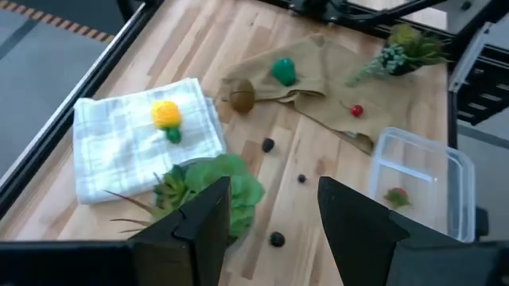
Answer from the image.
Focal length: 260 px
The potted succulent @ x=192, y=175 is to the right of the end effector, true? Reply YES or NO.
NO
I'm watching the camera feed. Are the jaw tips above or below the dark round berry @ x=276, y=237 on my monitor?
In the shot, the jaw tips are above the dark round berry @ x=276, y=237.
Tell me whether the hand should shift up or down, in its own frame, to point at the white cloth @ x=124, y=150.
Move down.
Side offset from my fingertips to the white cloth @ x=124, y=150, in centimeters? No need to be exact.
Estimate: 24 centimeters left.
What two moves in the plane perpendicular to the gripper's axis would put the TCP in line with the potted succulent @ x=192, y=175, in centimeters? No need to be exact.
It's 9 centimeters left and 8 centimeters down.
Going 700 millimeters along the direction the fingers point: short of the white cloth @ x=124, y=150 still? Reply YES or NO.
NO
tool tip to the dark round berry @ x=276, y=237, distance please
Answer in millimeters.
It measures 338 millimeters.
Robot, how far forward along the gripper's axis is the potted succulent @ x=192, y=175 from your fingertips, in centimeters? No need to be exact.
Approx. 18 centimeters.
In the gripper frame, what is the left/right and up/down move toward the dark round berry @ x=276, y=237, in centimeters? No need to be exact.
Move 2 centimeters right and 23 centimeters down.
